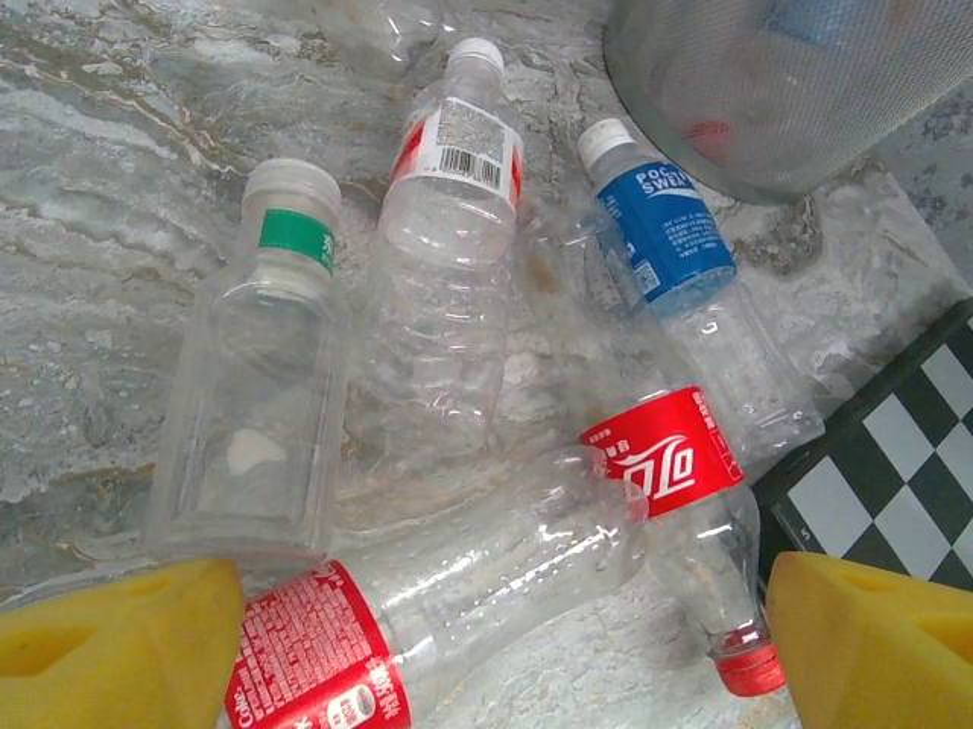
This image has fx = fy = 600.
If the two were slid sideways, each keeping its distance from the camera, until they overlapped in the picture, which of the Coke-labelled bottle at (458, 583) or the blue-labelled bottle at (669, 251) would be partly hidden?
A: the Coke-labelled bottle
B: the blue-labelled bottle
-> B
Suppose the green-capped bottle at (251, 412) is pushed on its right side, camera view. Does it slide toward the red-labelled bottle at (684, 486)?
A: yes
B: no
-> B
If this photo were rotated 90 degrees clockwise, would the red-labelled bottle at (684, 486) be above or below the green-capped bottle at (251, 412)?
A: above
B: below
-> B
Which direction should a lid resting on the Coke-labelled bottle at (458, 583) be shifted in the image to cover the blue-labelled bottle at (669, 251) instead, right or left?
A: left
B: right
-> B
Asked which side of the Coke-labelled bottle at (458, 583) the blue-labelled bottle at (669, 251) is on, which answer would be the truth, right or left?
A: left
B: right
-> B
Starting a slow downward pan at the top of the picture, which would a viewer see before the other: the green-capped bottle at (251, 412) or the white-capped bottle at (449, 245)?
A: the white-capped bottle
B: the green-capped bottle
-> A
